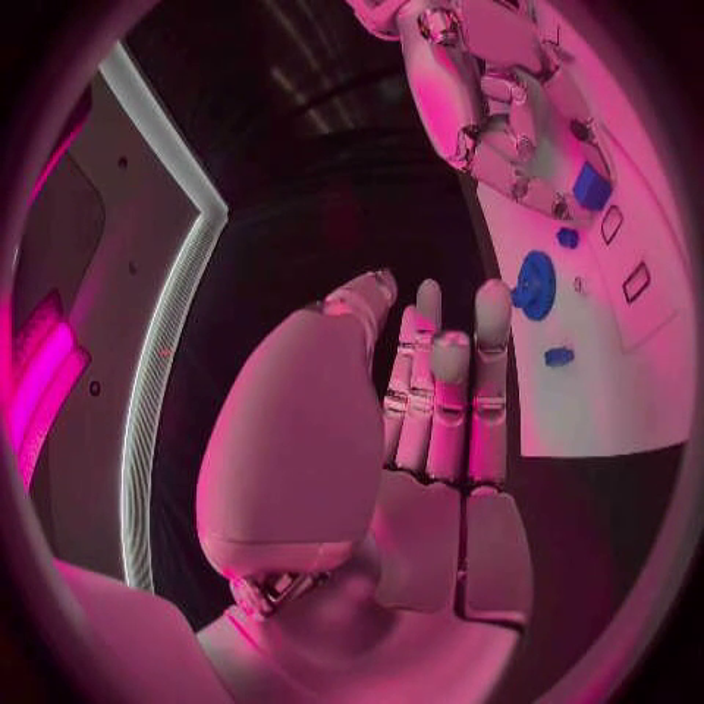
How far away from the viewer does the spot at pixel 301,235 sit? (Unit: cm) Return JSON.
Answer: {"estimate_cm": 105.6}
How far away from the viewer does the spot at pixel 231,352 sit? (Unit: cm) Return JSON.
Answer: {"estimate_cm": 97.5}
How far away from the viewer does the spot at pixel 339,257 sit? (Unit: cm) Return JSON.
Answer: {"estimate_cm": 97.7}
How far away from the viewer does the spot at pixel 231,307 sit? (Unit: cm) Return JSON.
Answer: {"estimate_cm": 104.5}
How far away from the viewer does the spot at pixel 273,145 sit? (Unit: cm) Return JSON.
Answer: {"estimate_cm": 101.0}
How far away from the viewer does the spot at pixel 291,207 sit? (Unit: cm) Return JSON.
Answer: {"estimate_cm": 112.1}
